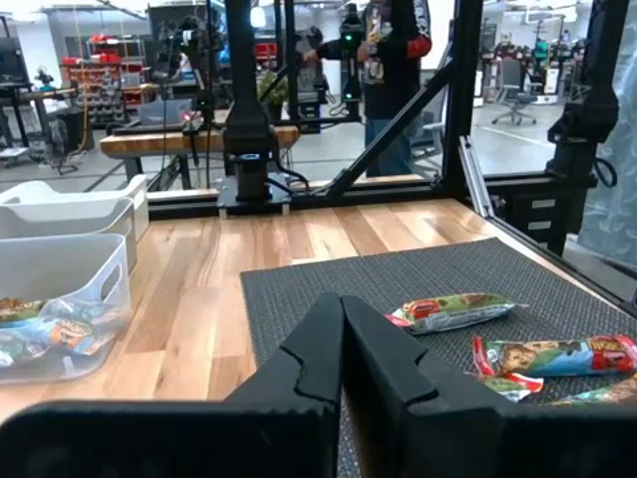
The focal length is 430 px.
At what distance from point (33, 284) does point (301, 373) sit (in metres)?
0.50

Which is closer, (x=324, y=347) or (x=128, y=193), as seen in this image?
(x=324, y=347)

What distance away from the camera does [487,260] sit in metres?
0.55

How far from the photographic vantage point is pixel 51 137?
13.228 feet

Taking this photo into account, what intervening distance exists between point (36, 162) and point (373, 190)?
15.503 feet

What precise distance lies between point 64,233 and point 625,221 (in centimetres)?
285.4

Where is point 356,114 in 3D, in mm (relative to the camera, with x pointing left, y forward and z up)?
(-178, 2052, 589)

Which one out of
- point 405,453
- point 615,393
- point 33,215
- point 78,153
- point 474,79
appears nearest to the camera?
point 405,453

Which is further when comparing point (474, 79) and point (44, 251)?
point (474, 79)

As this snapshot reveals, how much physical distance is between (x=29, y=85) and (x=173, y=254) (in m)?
4.62

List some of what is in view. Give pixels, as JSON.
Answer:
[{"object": "clear bins", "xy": [40, 266]}]

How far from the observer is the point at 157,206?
2.525ft

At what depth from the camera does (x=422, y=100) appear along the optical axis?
2.432ft

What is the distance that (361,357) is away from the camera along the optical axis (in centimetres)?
7.8

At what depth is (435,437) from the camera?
50 millimetres

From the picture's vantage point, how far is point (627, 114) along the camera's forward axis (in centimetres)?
237.6

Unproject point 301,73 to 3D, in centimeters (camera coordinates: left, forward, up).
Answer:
(7.6, 194.4, 74.7)

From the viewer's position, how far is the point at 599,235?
2678 mm
